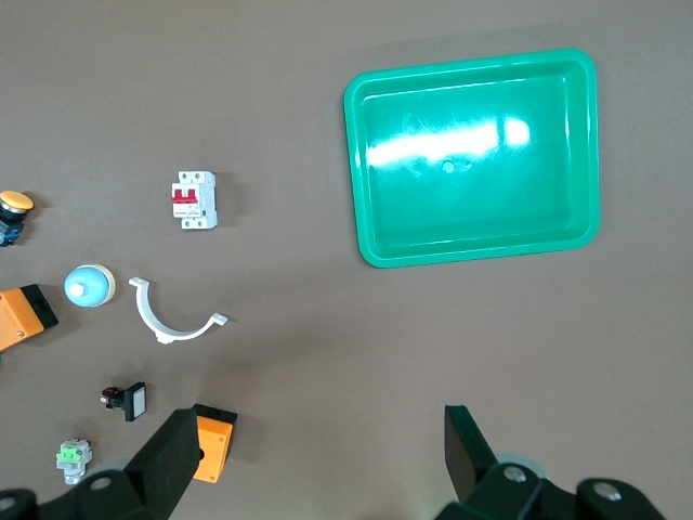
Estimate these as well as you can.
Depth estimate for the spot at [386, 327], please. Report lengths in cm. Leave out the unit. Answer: 63.5
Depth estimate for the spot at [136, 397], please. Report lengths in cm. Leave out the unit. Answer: 63.9
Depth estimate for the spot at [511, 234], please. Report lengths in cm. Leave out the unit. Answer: 60.5
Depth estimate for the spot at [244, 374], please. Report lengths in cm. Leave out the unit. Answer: 65.4
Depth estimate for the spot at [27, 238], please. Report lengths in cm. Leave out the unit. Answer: 63.1
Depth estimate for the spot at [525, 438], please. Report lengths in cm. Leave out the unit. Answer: 65.6
